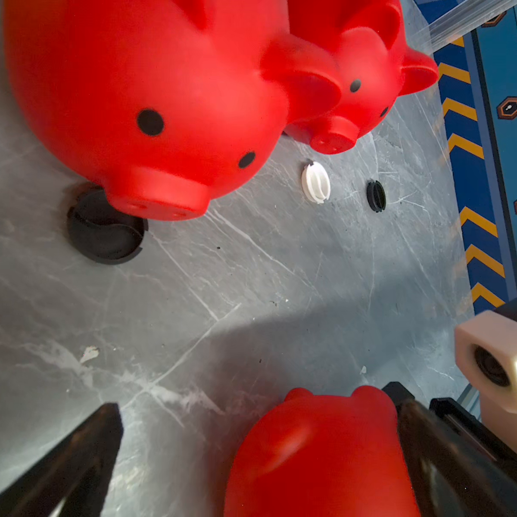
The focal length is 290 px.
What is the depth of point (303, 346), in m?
0.235
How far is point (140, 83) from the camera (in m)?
0.076
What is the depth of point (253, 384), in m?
0.196
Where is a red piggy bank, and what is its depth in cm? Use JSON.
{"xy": [161, 92], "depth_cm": 7.8}
